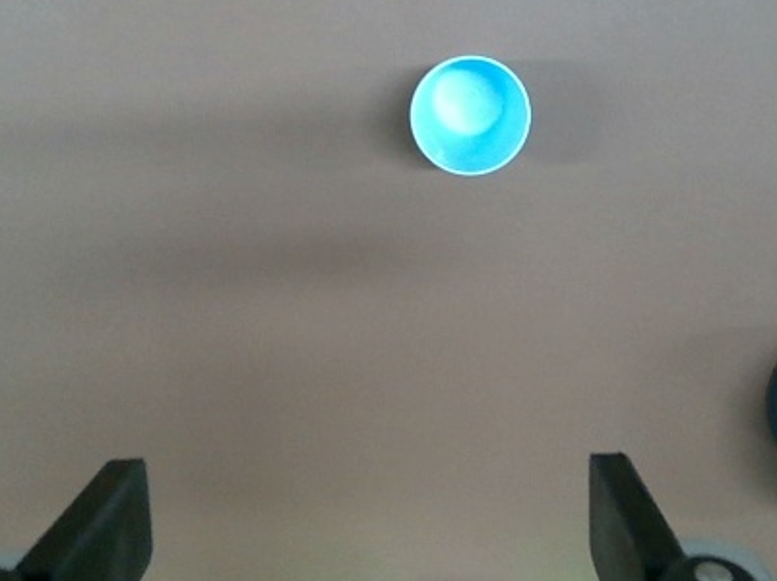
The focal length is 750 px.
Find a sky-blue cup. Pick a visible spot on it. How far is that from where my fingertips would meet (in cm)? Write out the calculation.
Where the fingertips would meet: at (372, 465), depth: about 16.4 cm
Sky-blue cup: at (469, 117), depth: about 54.0 cm
Ahead = object depth - fingertip depth = 54.0 - 16.4 = 37.6 cm
Right of the fingertips: about 4.6 cm
Down from the fingertips: about -11.4 cm
Straight-line distance = sqrt(ahead^2 + right^2 + down^2) = sqrt(37.6^2 + 4.6^2 + (-11.4)^2) = 39.6 cm
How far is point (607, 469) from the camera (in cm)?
14.0
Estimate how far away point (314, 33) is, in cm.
54.8
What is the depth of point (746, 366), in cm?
59.7
